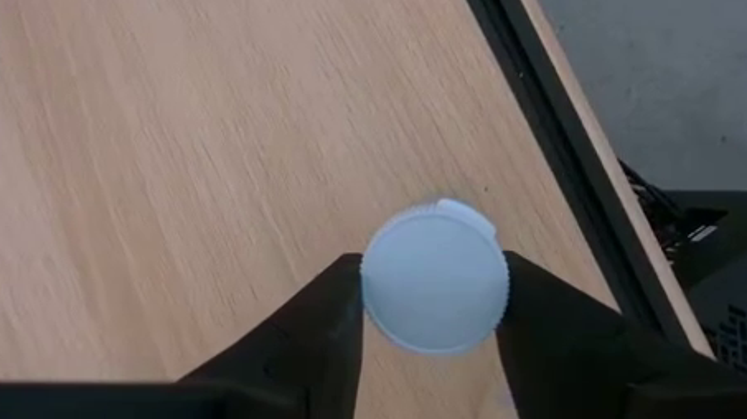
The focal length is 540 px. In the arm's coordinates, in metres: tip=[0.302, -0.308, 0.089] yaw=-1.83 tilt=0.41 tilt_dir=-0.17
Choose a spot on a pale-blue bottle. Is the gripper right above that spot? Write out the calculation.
Pale-blue bottle: pixel (436, 277)
Spot straight below the gripper: (425, 273)
Offset right in the picture ≈ 0.001 m
Offset up in the picture ≈ 0.001 m
Picture right, in the arm's axes = (cos(yaw), sin(yaw)) = (cos(-1.83), sin(-1.83)) = (-0.256, -0.967)
Picture up, in the arm's axes = (-sin(yaw), cos(yaw)) = (0.967, -0.256)
Move = offset right * picture right + offset up * picture up = 0.001 * (-0.256, -0.967) + 0.001 * (0.967, -0.256) = (0.001, -0.001) m
Target = tip + move = (0.302, -0.308) + (0.001, -0.001) = (0.303, -0.309) m
Length of the move = sqrt(0.001^2 + (-0.001)^2) = 0.001 m
Lined up (within 0.02 m)? 0.001 < 0.02, so yes
